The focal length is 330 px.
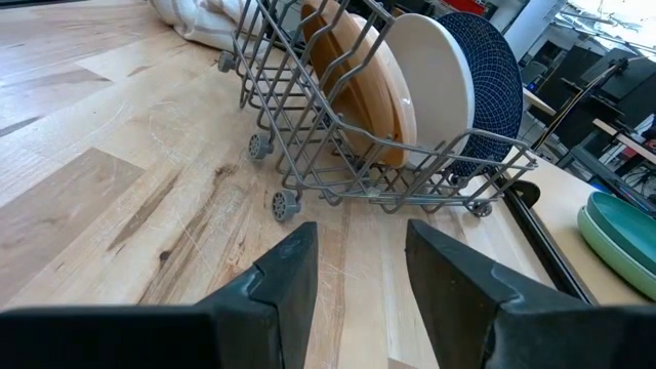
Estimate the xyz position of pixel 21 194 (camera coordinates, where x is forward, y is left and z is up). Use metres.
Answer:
(0.191, 0.177, -0.006)

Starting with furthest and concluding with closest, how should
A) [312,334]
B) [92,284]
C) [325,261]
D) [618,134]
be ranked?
1. [618,134]
2. [325,261]
3. [312,334]
4. [92,284]

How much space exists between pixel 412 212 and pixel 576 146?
128.51 inches

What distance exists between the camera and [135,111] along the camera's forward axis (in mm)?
295

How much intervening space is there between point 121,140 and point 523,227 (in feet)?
1.81

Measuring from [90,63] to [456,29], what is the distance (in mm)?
402

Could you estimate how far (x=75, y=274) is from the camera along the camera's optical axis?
6.83 inches

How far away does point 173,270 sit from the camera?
20.1 centimetres

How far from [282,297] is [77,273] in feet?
0.56

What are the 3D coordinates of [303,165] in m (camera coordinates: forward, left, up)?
(0.359, 0.025, 0.019)

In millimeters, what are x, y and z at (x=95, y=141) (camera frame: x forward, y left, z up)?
(248, 173, 31)

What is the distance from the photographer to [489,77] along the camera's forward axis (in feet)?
1.29

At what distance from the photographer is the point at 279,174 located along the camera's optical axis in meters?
0.33

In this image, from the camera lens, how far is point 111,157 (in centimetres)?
24.4

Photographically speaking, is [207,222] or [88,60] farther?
[88,60]

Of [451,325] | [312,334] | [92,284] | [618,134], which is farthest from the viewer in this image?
[618,134]

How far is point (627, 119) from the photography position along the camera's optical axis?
8.747ft

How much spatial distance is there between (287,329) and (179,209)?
20.0cm

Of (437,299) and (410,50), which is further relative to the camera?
(410,50)

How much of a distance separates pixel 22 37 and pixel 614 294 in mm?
796

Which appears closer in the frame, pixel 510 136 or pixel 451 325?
pixel 451 325

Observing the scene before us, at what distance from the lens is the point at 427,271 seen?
87 mm

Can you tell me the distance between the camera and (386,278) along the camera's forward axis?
0.945 feet
